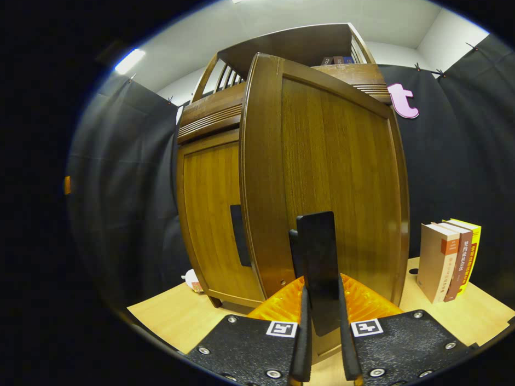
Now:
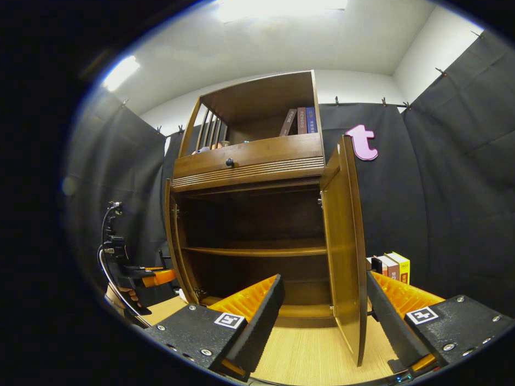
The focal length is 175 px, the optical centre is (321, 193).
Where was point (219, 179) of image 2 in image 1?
[236, 114]
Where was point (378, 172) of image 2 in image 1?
[421, 132]
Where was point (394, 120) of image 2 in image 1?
[431, 84]
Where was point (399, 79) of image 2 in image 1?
[425, 52]
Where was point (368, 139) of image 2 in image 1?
[407, 98]
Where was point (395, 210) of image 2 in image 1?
[441, 176]
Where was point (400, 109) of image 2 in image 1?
[434, 75]
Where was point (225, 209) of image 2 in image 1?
hidden
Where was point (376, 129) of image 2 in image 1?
[414, 90]
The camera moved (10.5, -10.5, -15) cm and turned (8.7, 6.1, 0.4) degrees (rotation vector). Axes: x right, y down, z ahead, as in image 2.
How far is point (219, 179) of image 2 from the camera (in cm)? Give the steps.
Match in image 1: (236, 114)
Lens distortion: too large to triangulate
Estimated depth ≈ 50.4 cm
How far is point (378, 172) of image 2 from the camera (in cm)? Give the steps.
Match in image 1: (421, 132)
Lens distortion: too large to triangulate
Estimated depth ≈ 108.5 cm
